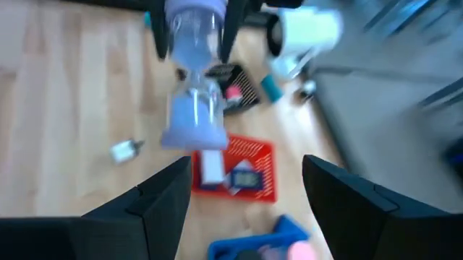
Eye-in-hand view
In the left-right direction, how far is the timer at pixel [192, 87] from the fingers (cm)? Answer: Left: 3.3 cm.
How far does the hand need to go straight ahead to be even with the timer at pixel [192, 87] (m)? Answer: 0.048 m.
